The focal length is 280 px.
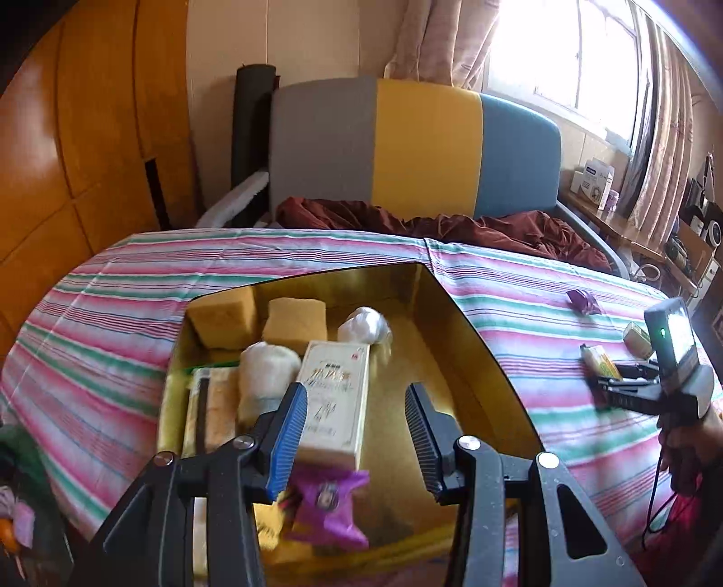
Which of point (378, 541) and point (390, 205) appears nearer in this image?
point (378, 541)

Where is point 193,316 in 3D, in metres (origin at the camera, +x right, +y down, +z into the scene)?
(-0.170, 0.002, 0.256)

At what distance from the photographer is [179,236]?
19.31 inches

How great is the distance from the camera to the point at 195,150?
1.022 meters

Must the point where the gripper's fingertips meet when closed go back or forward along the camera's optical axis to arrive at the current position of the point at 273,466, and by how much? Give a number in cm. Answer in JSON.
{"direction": "back", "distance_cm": 6.1}

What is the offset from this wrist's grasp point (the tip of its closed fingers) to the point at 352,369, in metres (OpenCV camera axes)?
(-0.002, 0.006, 0.075)

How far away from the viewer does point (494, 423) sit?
211 mm

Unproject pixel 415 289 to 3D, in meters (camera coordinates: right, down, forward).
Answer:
(0.073, -0.031, 0.329)

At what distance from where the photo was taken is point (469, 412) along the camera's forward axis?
23.0 cm

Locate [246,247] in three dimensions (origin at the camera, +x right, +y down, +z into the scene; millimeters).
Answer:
(-185, -116, 440)

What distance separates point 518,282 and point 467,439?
1.306 feet

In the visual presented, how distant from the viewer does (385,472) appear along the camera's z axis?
0.194m

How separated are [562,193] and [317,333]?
137.3cm

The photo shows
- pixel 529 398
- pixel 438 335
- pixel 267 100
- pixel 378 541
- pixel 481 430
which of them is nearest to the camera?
pixel 378 541

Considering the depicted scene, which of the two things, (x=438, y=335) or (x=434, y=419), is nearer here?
(x=434, y=419)

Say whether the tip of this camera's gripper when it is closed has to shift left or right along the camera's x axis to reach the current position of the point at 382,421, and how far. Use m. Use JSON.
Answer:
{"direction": "right", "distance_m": 0.023}

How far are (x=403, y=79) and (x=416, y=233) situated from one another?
0.720 metres

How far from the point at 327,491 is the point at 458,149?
99.4 cm

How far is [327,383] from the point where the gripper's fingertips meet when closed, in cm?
7.0

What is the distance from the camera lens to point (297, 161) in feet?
2.788

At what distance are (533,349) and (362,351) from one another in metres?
0.221

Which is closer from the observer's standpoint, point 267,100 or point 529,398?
point 529,398

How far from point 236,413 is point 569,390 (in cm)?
34.7

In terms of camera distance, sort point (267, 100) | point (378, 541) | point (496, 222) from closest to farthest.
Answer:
point (378, 541)
point (496, 222)
point (267, 100)

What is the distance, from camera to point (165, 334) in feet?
0.975

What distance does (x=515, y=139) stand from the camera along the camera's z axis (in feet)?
2.399

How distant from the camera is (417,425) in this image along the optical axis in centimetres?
9.4
